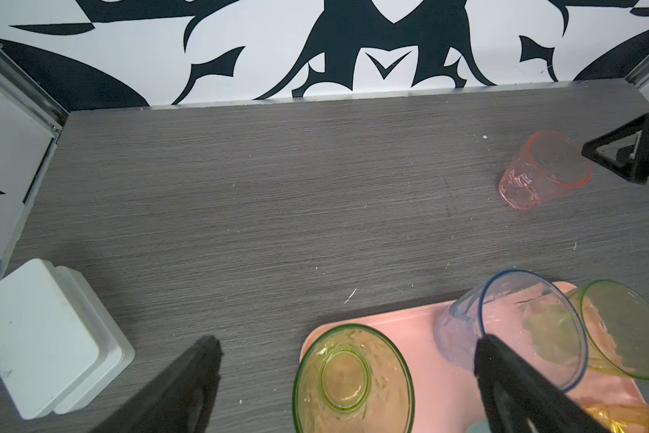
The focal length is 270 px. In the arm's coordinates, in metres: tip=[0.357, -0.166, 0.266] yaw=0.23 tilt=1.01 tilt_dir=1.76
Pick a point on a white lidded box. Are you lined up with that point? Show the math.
White lidded box: pixel (45, 339)
Going straight down, the gripper lands at: (330, 366)
Offset right in the picture ≈ -0.277 m
Offset up in the picture ≈ 0.024 m
Picture right, in the arm's axes = (cos(yaw), sin(yaw)) = (cos(0.23), sin(0.23)) = (0.974, 0.228)
Picture up, in the arm's axes = (-sin(yaw), cos(yaw)) = (-0.228, 0.974)
Move = offset right * picture right + offset up * picture up = -0.277 * (0.974, 0.228) + 0.024 * (-0.228, 0.974) = (-0.275, -0.040) m
Target = tip + move = (0.357, -0.166) + (-0.275, -0.040) = (0.082, -0.206) m
Distance to move = sqrt((-0.275)^2 + (-0.040)^2) = 0.278 m
Lined up (within 0.02 m)? 0.278 >= 0.02, so no
